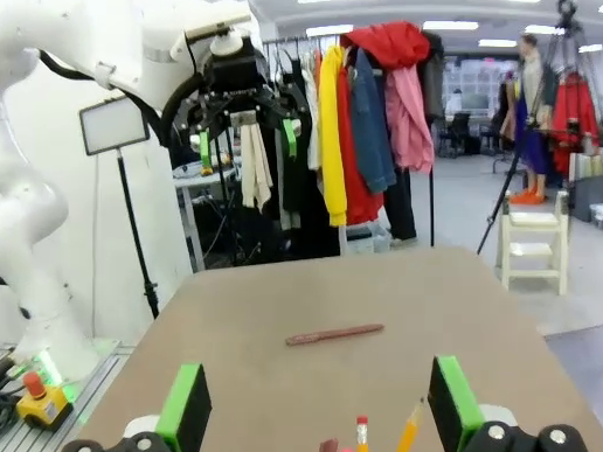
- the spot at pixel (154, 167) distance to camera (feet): 6.9
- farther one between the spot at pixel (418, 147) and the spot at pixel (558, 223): spot at pixel (558, 223)
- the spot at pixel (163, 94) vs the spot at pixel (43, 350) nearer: spot at pixel (163, 94)
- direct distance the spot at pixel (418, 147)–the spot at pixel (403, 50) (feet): 1.6
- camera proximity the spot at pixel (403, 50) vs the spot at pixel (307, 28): spot at pixel (403, 50)
